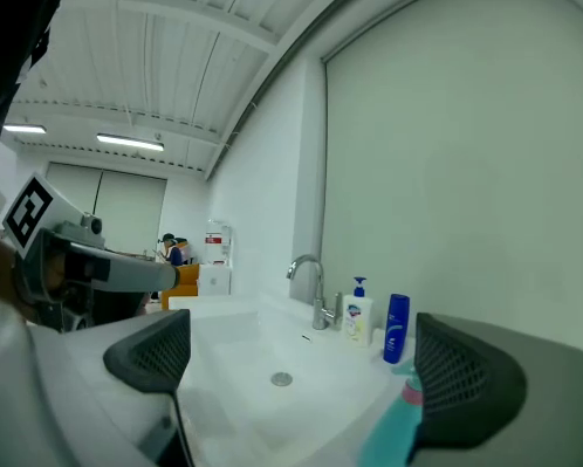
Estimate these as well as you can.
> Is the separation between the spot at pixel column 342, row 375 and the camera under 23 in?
yes
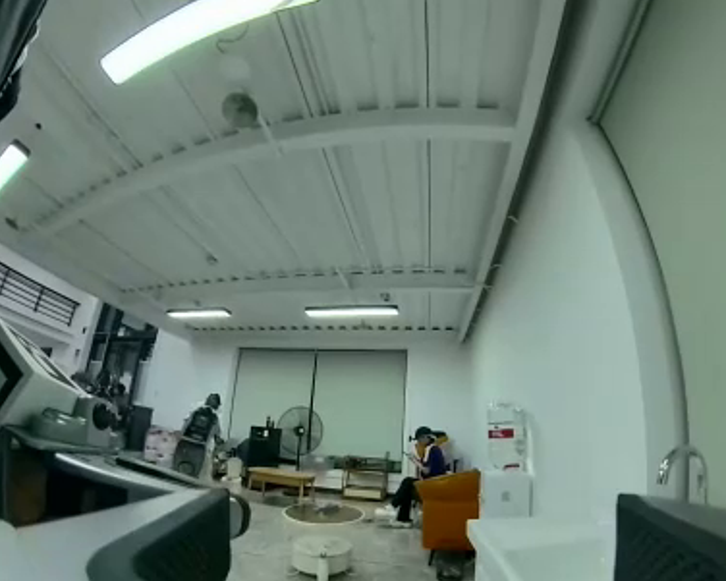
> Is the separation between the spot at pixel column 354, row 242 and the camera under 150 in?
yes
